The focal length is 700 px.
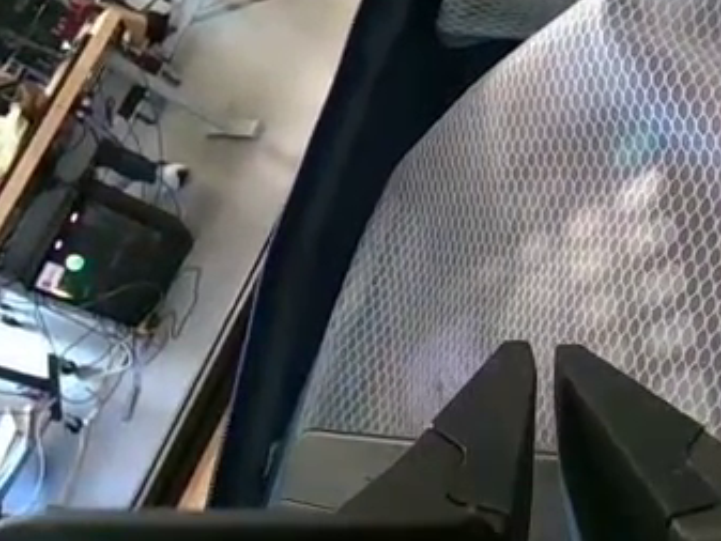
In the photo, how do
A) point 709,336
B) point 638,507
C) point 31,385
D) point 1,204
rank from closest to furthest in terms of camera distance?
point 638,507, point 709,336, point 1,204, point 31,385

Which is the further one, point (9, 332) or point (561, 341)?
point (9, 332)

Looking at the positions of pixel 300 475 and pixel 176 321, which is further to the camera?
pixel 176 321

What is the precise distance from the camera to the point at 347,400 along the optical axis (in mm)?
243

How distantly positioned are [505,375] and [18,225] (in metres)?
3.200

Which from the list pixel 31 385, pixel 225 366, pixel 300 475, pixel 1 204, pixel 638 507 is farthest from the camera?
pixel 31 385

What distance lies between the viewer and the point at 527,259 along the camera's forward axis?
0.716 feet

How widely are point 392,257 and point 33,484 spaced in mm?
3525

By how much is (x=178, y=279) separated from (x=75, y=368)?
843 mm

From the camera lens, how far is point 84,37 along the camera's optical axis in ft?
9.774

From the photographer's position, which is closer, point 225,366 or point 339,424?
point 339,424

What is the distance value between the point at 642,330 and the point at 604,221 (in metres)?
0.035

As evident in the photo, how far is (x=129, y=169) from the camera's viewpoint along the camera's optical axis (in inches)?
138.60

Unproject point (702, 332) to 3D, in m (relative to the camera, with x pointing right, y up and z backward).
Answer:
(0.088, -0.016, -0.167)

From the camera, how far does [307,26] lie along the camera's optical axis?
3.288 m

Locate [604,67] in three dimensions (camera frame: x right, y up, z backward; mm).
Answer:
(70, 59, -191)

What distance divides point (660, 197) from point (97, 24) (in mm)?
3160

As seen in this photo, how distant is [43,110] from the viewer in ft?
9.452

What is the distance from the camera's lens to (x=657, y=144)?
182mm

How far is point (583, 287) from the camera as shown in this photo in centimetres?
19.8

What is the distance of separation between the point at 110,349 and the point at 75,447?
438mm

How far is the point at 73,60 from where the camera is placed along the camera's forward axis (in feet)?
9.648

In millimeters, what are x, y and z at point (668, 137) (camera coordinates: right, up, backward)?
(85, 37, -180)
